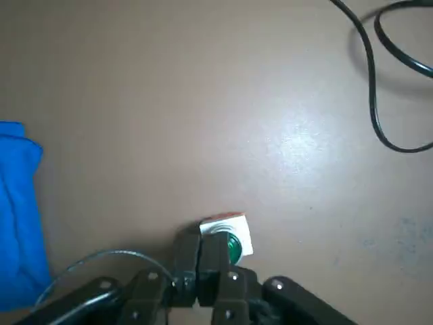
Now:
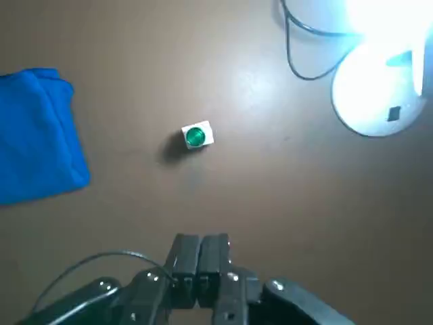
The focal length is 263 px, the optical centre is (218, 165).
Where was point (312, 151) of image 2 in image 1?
[412, 266]
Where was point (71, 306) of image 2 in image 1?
on the gripper
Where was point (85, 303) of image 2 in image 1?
on the gripper
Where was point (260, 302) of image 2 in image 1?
on the gripper
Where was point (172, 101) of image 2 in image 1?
[186, 177]
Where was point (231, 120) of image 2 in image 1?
[278, 210]
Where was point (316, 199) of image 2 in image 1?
out of view
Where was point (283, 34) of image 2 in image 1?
[365, 82]
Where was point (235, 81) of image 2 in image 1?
[286, 150]
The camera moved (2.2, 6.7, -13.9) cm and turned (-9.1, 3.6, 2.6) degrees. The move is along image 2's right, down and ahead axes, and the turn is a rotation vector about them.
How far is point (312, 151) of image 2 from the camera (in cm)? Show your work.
Same point in image 1: (412, 266)
Lens distortion: small
Without the rotation = (412, 266) rotated by (9.1, -3.6, -2.6) degrees = (383, 210)
Shift in x = 383 - 312 = 71 px
Pixels from centre = 383 - 218 = 165 px
Depth = (focal length * move right - pixels from centre * move ahead) / shift = (263 * 2.2 - 165 * (-13.9)) / 71 = (578.6 - (-2293.5)) / 71 = 2872.1 / 71 = 40.5 cm
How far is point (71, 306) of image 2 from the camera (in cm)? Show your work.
Same point in image 1: it moves with the camera, so can't triangulate
Estimated depth ~ 8.4 cm
